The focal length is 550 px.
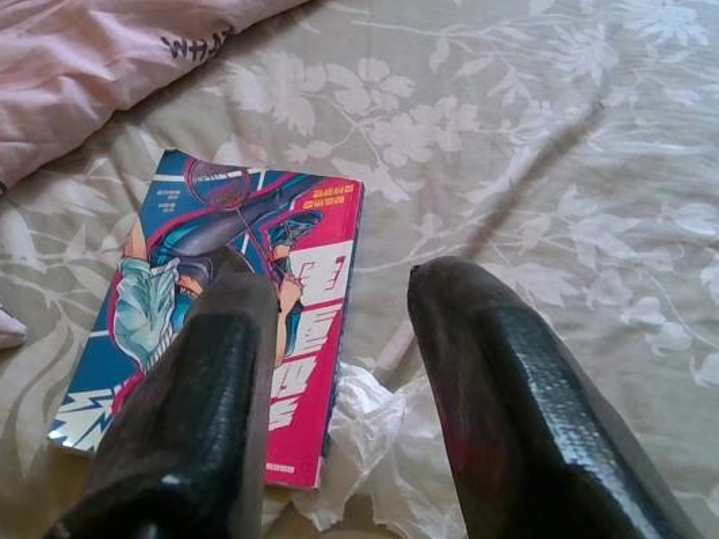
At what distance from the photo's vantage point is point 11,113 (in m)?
0.36

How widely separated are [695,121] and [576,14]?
0.515ft

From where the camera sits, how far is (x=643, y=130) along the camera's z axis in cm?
45.0

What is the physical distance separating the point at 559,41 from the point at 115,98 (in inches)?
15.44

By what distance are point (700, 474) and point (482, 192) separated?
221mm

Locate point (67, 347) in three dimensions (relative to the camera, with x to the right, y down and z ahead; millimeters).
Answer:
(-180, 48, 329)

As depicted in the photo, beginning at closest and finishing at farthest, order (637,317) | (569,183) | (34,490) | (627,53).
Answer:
(34,490), (637,317), (569,183), (627,53)

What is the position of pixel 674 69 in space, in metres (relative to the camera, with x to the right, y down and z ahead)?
(0.282, -0.179, 0.489)

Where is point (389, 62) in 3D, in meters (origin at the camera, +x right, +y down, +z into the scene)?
(0.026, -0.183, 0.478)

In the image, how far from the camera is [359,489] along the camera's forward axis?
296 mm

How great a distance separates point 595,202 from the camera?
0.41 m

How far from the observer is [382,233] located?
0.39m

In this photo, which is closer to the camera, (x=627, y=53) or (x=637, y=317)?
(x=637, y=317)

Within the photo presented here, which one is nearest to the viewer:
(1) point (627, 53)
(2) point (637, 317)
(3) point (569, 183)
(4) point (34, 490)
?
(4) point (34, 490)

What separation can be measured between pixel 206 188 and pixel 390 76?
0.639 ft

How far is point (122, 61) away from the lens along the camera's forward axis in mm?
400

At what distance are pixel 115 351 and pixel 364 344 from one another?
5.86 inches

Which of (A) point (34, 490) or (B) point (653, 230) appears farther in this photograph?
(B) point (653, 230)

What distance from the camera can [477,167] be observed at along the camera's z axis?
423 mm

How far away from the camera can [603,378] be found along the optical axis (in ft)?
1.12

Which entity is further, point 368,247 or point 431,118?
point 431,118

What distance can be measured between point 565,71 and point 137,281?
398 mm

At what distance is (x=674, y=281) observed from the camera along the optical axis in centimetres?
37.9
